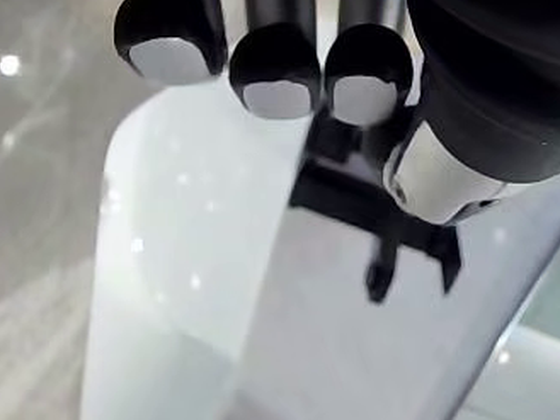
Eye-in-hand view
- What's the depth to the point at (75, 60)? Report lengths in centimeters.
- 16.1 cm
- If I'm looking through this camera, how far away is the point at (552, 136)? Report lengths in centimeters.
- 7.5 cm
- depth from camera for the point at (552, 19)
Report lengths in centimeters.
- 5.6 cm
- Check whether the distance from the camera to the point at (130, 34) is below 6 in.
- yes
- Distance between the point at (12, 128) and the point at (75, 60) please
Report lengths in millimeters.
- 28 mm
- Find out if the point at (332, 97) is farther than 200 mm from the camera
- no
